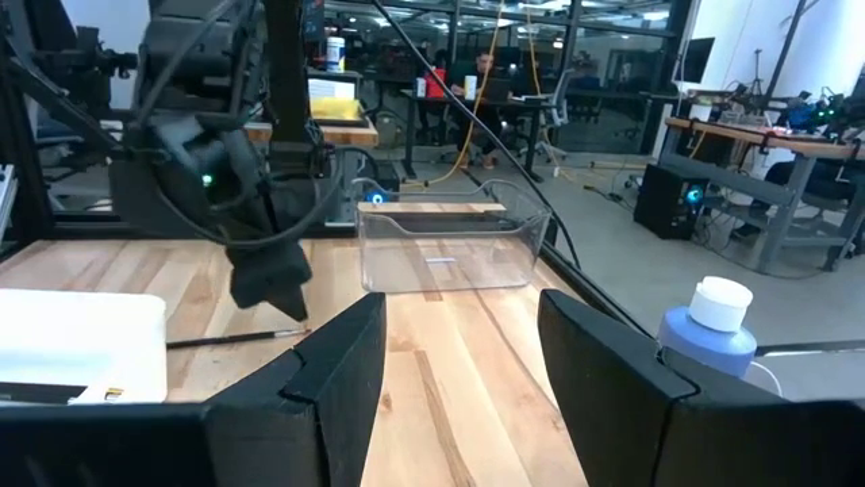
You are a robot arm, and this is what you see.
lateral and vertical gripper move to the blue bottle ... right: 15 centimeters and down: 8 centimeters
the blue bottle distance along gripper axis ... 13 centimeters
